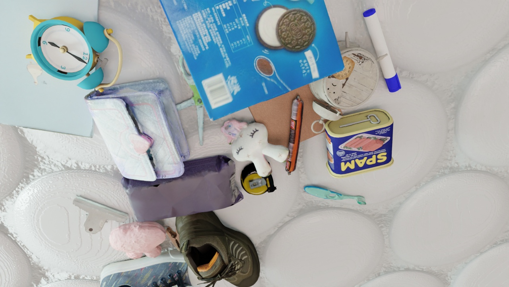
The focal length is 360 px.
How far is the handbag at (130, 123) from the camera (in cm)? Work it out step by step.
Endpoints: (124, 83), (154, 181)
Physical size ≈ 16.3 cm
Size in the image = √((154 - 124)² + (181 - 83)²) = 102 px
Depth = focal length × physical size / size in the image = 360 × 16.3 / 102 = 57.5 cm
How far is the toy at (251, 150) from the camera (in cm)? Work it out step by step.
Endpoints: (224, 123), (271, 171)
Physical size ≈ 11.5 cm
Size in the image = √((271 - 224)² + (171 - 123)²) = 67 px
Depth = focal length × physical size / size in the image = 360 × 11.5 / 67 = 61.8 cm
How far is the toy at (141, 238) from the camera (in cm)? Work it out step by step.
Endpoints: (109, 239), (165, 239)
Physical size ≈ 11.0 cm
Size in the image = 165 - 109 = 56 px
Depth = focal length × physical size / size in the image = 360 × 11.0 / 56 = 70.7 cm
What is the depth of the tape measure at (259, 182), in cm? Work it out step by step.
Endpoints: (240, 179), (273, 179)
Physical size ≈ 6.0 cm
Size in the image = 273 - 240 = 33 px
Depth = focal length × physical size / size in the image = 360 × 6.0 / 33 = 65.5 cm
